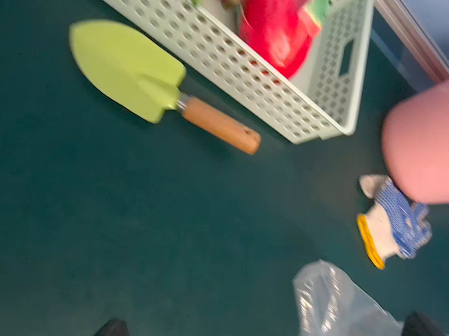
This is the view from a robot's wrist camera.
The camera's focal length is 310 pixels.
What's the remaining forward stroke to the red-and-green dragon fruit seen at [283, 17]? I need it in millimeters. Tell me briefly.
Close to 274 millimeters.

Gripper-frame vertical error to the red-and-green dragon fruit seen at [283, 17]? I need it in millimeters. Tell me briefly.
It's 48 millimeters up.

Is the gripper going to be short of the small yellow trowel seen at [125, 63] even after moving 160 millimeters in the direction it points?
Yes

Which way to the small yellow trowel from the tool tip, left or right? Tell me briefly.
Should be left.

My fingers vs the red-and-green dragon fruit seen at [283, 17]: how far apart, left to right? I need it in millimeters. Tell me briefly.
About 19 millimeters to the right.

